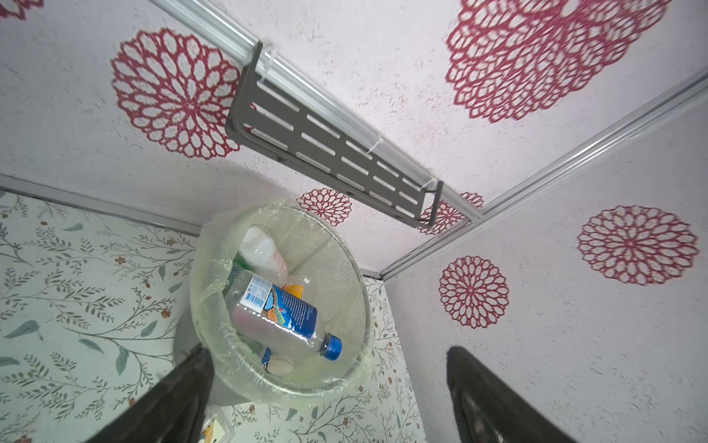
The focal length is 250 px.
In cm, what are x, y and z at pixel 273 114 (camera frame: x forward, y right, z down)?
(38.5, -9.3, -15.3)

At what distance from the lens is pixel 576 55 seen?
44.8 centimetres

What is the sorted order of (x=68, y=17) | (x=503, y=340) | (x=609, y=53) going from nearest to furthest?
(x=68, y=17)
(x=609, y=53)
(x=503, y=340)

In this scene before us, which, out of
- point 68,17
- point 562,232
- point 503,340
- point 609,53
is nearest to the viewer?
point 68,17

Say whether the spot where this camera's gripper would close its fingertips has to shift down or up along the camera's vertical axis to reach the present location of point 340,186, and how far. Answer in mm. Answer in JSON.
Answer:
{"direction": "up", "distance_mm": 110}

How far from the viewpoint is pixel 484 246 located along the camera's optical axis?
781 mm

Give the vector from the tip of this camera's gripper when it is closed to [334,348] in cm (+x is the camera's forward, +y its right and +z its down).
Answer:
(25.6, 0.2, 11.8)

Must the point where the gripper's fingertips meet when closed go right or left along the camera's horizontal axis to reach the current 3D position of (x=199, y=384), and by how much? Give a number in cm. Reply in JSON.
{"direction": "left", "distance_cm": 4.3}

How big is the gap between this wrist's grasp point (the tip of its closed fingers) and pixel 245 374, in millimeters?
208

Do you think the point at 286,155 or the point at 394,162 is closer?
the point at 286,155

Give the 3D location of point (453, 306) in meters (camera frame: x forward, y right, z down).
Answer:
(0.811, 0.395, 0.266)

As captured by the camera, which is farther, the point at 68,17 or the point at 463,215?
the point at 463,215

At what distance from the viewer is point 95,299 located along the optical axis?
0.42 meters

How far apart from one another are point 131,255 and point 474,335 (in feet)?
2.95

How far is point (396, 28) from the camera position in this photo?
1.217 feet

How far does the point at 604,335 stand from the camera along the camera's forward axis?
1.784ft

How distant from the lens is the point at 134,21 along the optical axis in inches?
12.72

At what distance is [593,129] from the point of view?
1.959 ft

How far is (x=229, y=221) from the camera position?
1.056ft

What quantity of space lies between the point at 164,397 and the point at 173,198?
1.946 feet

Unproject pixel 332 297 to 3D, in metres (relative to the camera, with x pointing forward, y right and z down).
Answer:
(0.472, -0.003, 0.138)

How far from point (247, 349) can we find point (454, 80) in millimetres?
512

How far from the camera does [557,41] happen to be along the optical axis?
1.393 ft

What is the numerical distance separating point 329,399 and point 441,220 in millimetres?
657

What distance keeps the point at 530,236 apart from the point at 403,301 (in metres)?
0.47

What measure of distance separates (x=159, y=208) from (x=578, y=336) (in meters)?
1.01

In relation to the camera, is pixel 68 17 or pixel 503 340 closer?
pixel 68 17
